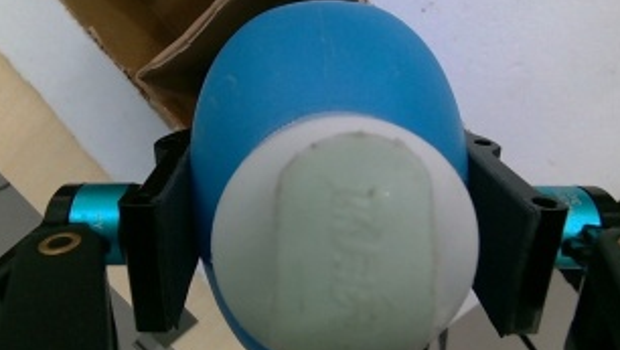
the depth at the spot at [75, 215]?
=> approx. 0.078m
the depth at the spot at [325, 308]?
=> approx. 0.063m
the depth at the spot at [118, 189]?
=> approx. 0.083m
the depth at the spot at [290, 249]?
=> approx. 0.063m
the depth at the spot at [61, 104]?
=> approx. 0.360m
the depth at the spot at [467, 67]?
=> approx. 0.346m
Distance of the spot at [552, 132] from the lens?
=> approx. 0.358m
